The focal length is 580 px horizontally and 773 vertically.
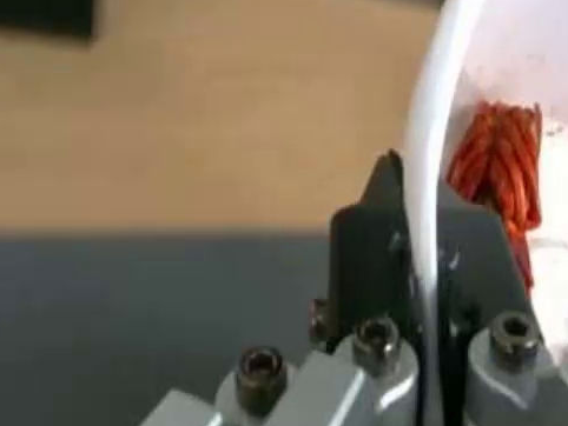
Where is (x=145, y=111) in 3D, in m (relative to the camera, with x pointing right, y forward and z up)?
(-0.112, 0.489, 0.064)

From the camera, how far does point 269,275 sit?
444 mm

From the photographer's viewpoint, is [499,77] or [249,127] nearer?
[499,77]

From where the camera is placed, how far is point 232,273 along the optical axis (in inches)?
17.12

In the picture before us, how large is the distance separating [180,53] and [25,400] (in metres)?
0.267

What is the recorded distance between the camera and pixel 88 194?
435 mm

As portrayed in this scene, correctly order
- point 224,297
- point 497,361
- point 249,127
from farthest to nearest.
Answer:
1. point 249,127
2. point 224,297
3. point 497,361

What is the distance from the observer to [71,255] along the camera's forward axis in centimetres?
40.7

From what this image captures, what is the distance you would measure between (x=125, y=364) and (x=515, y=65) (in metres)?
0.284

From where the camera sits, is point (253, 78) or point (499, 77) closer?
point (499, 77)

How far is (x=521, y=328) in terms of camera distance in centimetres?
9.3

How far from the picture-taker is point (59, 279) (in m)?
0.397

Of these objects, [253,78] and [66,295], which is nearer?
[66,295]

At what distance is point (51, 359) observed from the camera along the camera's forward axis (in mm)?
371

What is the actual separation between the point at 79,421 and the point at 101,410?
13 millimetres

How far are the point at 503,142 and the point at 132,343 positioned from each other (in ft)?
0.898

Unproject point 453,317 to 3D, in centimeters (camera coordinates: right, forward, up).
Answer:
(3.0, 10.0, -1.4)

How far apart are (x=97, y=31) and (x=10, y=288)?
0.202 metres

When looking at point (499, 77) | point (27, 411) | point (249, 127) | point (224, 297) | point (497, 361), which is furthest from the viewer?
point (249, 127)

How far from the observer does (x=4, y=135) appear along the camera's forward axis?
439 millimetres

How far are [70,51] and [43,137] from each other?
7.5 centimetres

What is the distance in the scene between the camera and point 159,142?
0.476 metres

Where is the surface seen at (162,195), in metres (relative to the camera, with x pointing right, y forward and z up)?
(-0.091, 0.453, 0.010)
